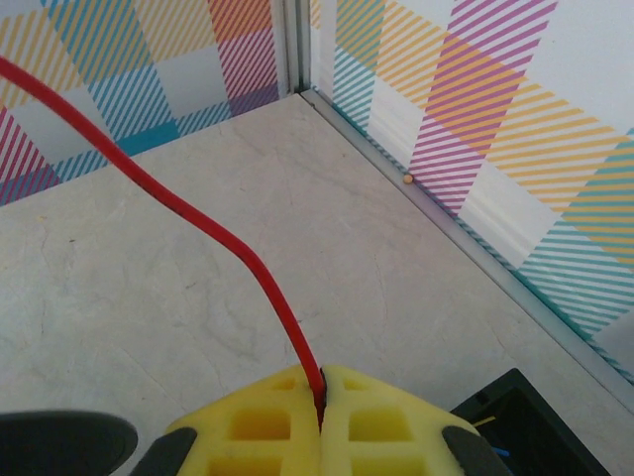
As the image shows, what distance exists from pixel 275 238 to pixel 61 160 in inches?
13.02

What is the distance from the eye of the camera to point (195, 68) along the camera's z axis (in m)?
0.534

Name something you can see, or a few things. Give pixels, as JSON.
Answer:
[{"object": "red wire", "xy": [198, 213]}]

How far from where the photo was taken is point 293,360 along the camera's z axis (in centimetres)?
34.5

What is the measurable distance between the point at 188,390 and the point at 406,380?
0.613ft

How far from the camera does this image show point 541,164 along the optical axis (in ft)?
1.086

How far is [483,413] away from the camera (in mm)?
254

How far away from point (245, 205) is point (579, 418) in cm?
37.4

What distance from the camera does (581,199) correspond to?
12.36 inches

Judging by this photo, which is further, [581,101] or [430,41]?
[430,41]

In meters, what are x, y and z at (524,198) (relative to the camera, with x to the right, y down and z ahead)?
(0.198, -0.038, 0.361)

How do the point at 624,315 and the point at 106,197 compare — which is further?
the point at 106,197

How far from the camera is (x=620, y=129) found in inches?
10.55

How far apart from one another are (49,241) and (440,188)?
0.447 m

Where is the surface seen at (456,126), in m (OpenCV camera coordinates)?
(0.147, -0.115, 0.396)

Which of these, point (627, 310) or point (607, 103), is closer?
point (607, 103)

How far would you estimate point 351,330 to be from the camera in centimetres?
36.1

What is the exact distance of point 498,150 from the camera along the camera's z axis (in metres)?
0.363
